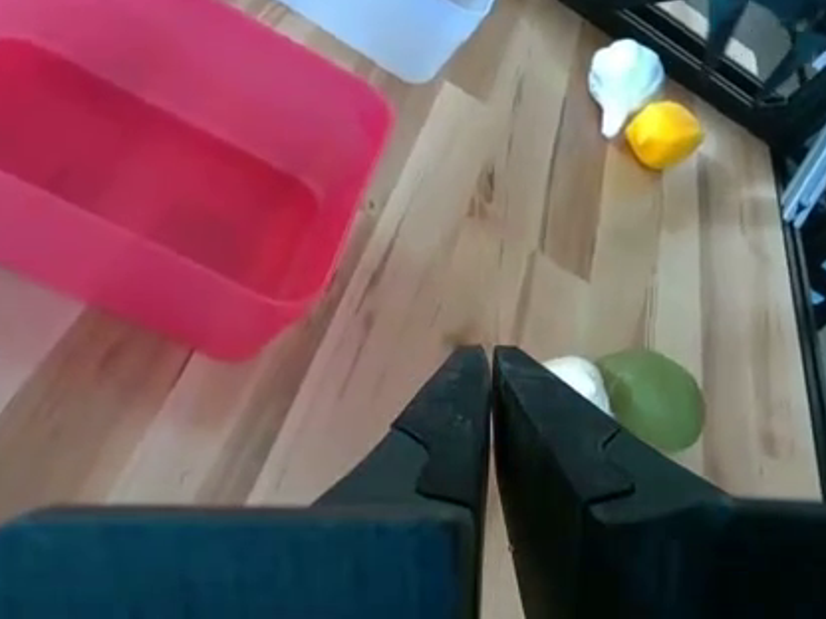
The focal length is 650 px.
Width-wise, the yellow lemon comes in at 5.0 cm.
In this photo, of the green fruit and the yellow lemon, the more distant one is the yellow lemon.
